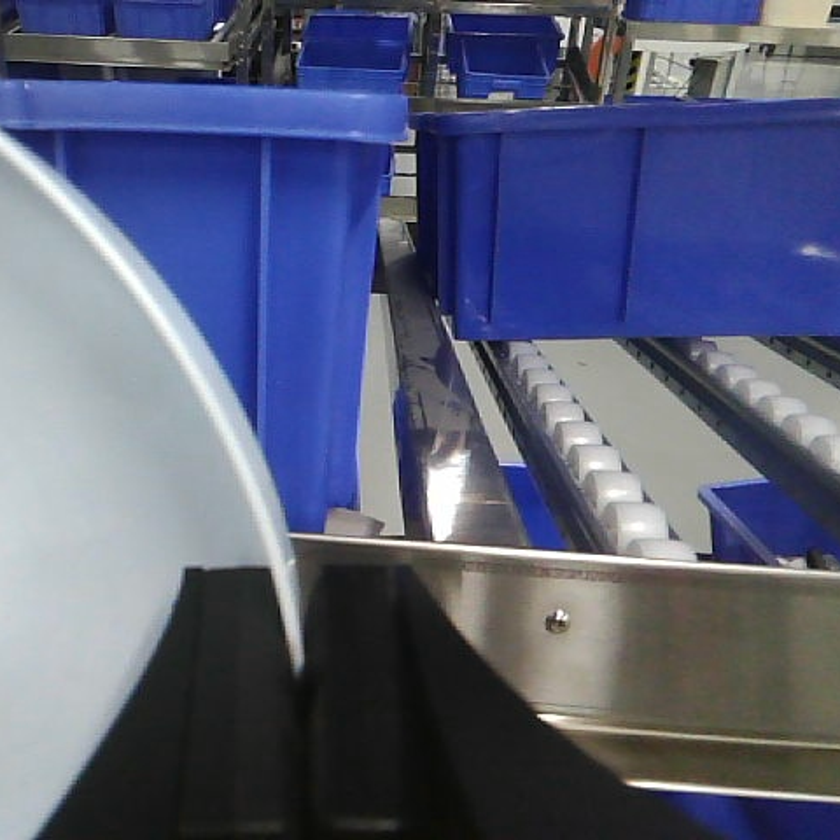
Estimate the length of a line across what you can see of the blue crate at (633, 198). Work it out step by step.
Physical size ≈ 17.5 cm
Edges: (632, 106), (635, 335)
Size in the image = √((635 - 632)² + (335 - 106)²) = 229 px
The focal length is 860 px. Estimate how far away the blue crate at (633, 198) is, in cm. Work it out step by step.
Depth = focal length × physical size / size in the image = 860 × 17.5 / 229 = 65.7 cm
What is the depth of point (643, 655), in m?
0.317
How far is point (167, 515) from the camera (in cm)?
13.0
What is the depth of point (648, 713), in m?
0.326
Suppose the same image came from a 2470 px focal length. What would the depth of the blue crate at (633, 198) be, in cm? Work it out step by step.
Depth = focal length × physical size / size in the image = 2470 × 17.5 / 229 = 188.8 cm
